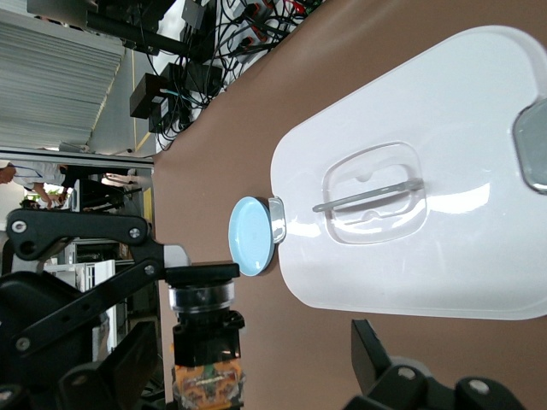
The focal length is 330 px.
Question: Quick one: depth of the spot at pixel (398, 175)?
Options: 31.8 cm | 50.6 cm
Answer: 31.8 cm

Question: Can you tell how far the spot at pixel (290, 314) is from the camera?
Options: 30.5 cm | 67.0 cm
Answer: 67.0 cm

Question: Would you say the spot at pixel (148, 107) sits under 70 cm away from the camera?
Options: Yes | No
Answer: No

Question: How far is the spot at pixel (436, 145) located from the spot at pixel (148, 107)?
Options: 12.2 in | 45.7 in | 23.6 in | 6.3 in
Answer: 45.7 in

